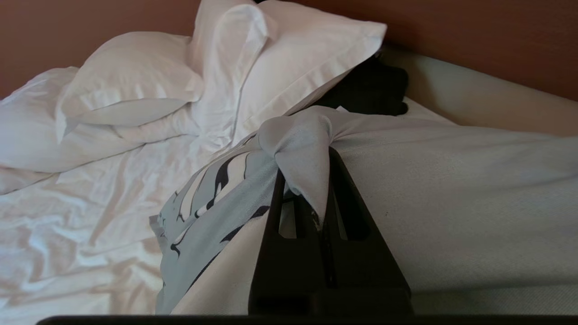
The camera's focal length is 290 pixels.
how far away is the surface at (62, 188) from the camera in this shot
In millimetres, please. 895 millimetres.
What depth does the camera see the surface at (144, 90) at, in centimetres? I'd estimate 83.3 centimetres.
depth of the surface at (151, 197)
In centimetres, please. I'd estimate 77.2 centimetres.
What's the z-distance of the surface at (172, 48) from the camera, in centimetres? Around 103.8 centimetres.
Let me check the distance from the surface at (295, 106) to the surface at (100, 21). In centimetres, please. It comes to 177.0 centimetres.
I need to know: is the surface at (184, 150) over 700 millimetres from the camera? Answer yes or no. yes
